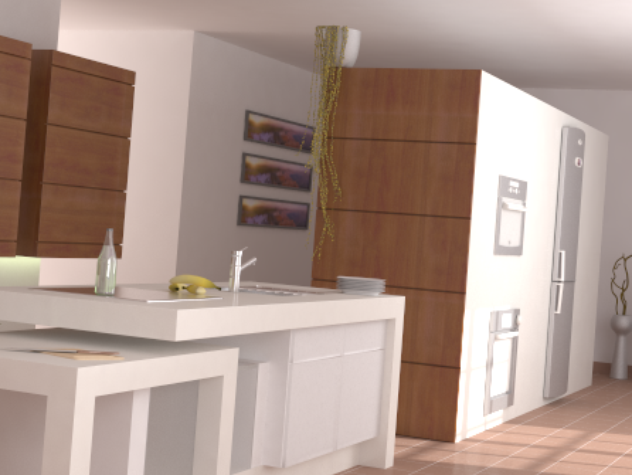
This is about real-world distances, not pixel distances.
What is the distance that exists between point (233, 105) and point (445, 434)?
13.6ft

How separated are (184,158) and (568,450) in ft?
12.8

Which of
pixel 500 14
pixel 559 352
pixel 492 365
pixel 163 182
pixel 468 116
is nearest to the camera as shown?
pixel 468 116

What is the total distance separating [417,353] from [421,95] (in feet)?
4.60

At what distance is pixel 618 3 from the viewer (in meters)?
7.19

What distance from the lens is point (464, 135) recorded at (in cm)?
675

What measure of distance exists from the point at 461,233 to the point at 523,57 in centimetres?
321

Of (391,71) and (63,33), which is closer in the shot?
(391,71)

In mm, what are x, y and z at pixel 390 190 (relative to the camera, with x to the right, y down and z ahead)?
(408, -258, 6909)

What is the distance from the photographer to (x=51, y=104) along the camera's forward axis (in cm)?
721

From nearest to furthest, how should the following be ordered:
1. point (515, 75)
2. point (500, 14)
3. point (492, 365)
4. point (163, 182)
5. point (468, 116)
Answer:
point (468, 116) → point (492, 365) → point (500, 14) → point (163, 182) → point (515, 75)

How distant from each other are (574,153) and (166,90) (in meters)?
3.07

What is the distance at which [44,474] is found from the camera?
3.59m

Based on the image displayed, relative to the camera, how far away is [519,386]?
7953 millimetres

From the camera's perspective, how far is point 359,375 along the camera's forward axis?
5573 millimetres

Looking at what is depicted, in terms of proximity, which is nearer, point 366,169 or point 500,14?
point 366,169

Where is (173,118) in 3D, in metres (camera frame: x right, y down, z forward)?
(-1.07, -0.90, 9.44)

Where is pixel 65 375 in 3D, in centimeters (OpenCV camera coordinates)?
(-71, 39, 357)

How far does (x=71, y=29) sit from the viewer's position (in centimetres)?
977

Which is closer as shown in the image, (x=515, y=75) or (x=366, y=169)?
(x=366, y=169)

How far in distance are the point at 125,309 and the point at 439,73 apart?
10.7 feet

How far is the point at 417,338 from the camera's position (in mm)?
6828

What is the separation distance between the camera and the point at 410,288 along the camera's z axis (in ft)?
22.6
